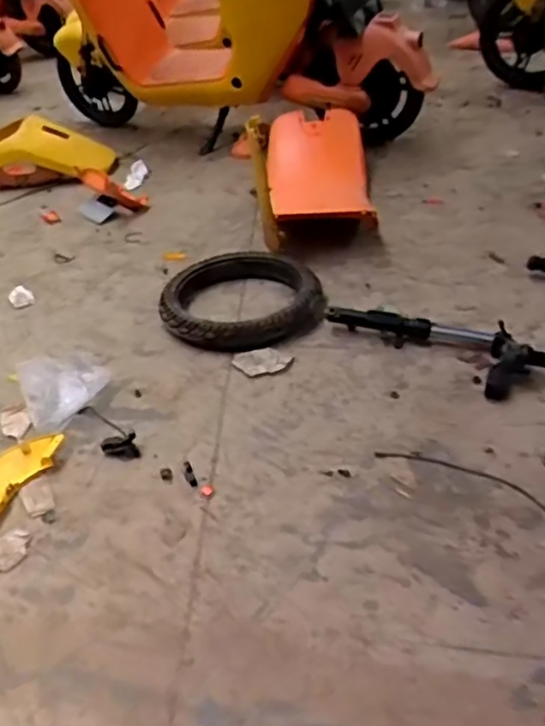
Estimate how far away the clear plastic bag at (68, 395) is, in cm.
139.8
